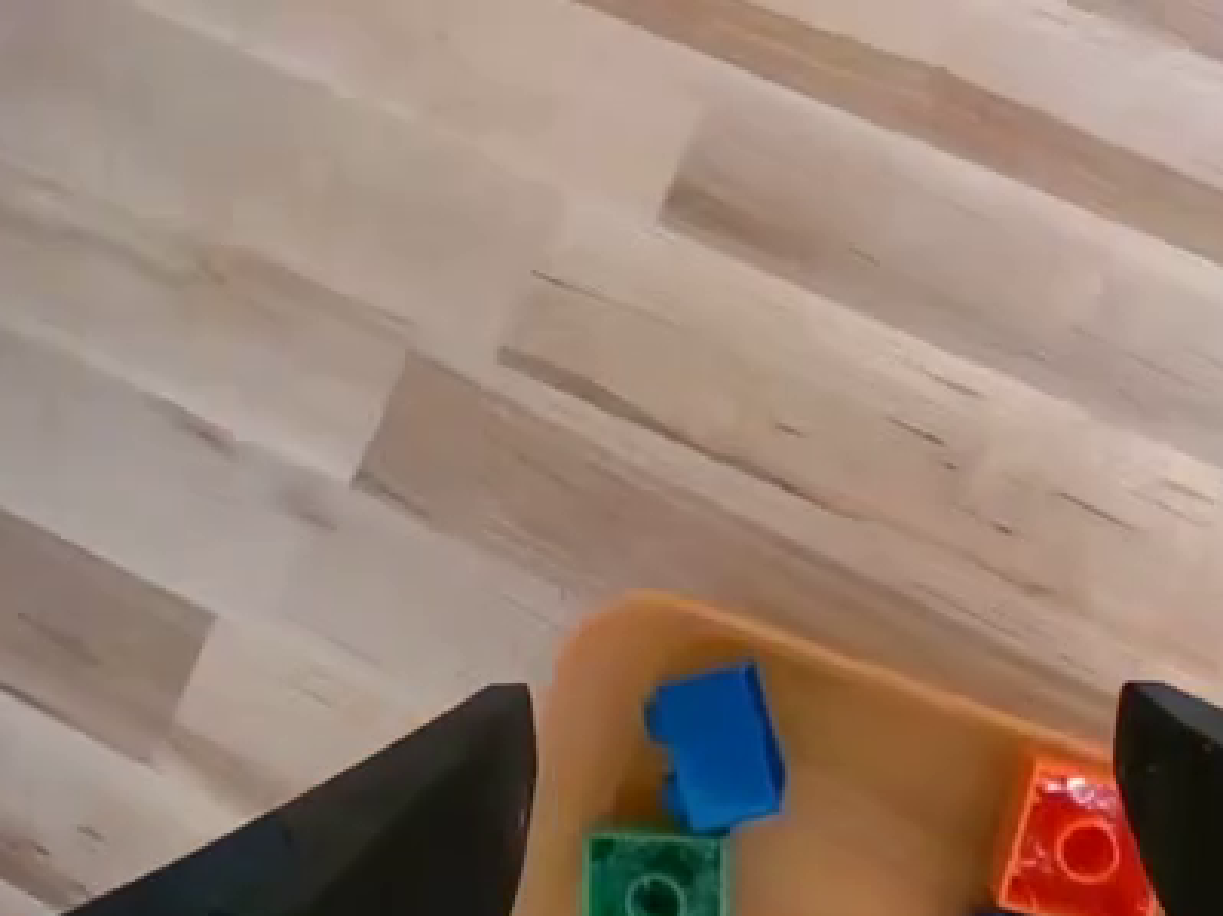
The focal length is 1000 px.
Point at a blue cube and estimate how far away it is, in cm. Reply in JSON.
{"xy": [706, 715], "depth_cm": 21.1}
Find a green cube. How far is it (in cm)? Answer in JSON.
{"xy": [657, 874], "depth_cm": 22.2}
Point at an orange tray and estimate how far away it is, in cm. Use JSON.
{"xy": [856, 871], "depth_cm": 23.9}
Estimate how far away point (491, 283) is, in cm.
25.0
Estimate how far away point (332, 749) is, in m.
0.252
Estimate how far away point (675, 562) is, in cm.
24.5
